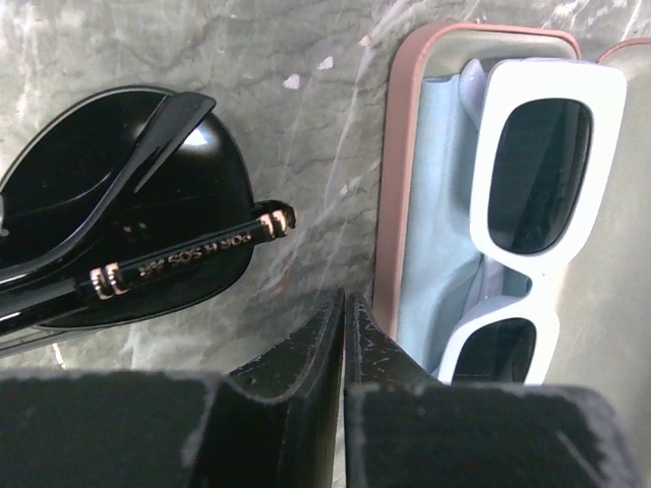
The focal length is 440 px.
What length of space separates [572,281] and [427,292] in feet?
0.208

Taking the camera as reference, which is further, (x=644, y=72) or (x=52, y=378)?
(x=644, y=72)

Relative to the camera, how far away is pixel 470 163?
0.135m

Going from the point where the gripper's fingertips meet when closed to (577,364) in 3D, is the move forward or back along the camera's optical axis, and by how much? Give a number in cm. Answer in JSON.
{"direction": "forward", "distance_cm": 2.4}

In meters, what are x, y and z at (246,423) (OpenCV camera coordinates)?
(-0.008, 0.018, 0.044)

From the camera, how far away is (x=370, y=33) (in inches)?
4.75

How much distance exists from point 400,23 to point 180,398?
0.120m

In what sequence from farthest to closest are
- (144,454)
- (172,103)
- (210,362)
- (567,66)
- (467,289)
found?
(467,289) → (210,362) → (567,66) → (172,103) → (144,454)

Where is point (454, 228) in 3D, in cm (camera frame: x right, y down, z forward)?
(4.5, -0.5, 14.9)

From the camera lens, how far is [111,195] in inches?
3.73

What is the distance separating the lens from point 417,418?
32 millimetres

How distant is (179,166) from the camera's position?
101 mm

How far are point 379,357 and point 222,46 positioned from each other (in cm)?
8.1

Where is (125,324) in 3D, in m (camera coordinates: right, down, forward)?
(-0.054, 0.022, 0.125)

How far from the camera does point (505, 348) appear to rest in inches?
6.30

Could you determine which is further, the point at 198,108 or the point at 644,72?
the point at 644,72

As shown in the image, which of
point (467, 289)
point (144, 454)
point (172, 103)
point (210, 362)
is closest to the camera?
point (144, 454)

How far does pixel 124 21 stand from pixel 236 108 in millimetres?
29

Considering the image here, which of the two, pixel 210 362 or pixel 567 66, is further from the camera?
pixel 210 362

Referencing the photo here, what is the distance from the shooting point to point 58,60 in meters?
0.096

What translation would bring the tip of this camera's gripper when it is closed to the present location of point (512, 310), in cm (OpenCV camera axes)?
(5.9, 0.5, 0.1)

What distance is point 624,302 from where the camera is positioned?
0.498 ft

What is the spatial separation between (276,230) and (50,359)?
2.80 inches

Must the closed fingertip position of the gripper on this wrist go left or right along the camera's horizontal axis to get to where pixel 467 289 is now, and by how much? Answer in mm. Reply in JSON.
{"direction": "right", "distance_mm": 48}

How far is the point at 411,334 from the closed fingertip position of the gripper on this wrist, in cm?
3.2

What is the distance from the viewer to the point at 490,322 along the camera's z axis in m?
0.152

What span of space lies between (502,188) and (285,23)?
0.260 ft
